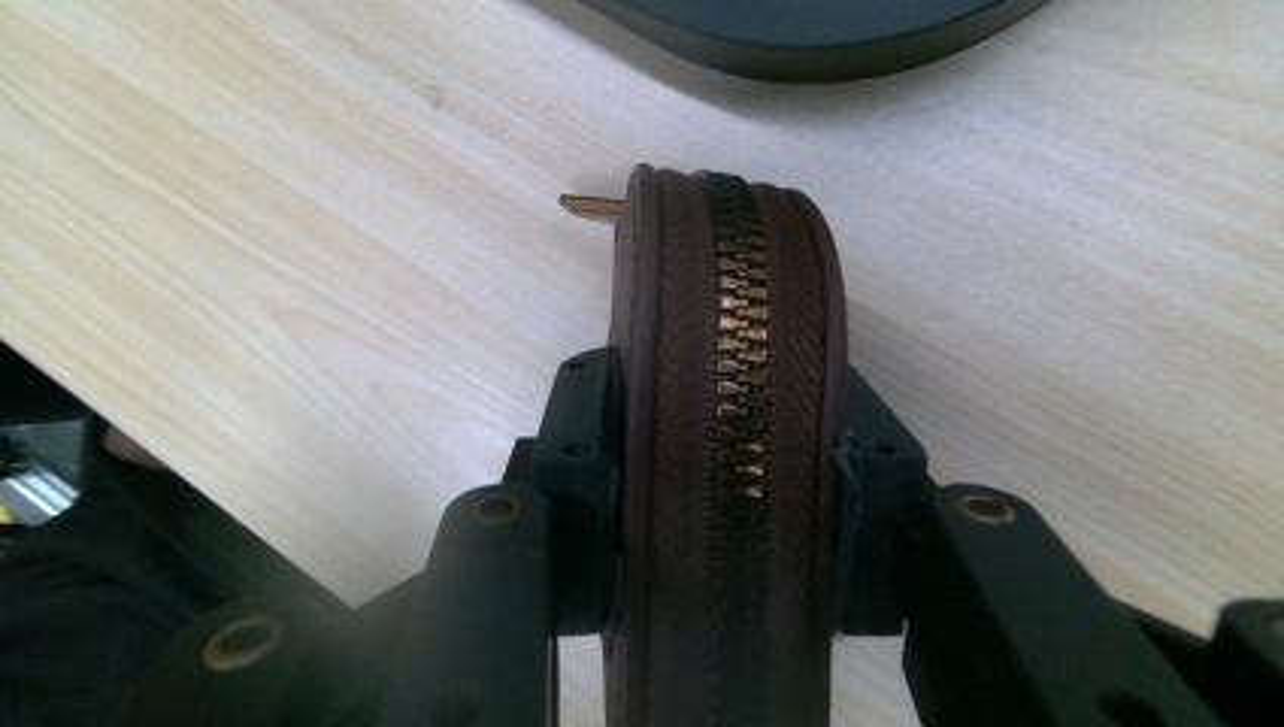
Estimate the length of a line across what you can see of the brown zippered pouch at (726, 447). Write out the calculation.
Actual span ≈ 2.5 cm
Opposite edges: (625, 446), (828, 450)
Span in the image = √((828 - 625)² + (450 - 446)²) = 203 px
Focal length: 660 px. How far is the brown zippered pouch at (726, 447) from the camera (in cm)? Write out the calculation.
Depth = focal length · actual span / span in the image = 660 · 2.5 / 203 = 8.1 cm
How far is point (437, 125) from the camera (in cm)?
17.2
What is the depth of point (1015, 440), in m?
0.14
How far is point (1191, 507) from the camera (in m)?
0.14
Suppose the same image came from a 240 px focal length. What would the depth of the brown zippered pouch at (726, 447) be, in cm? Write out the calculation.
Depth = focal length · actual span / span in the image = 240 · 2.5 / 203 = 3.0 cm
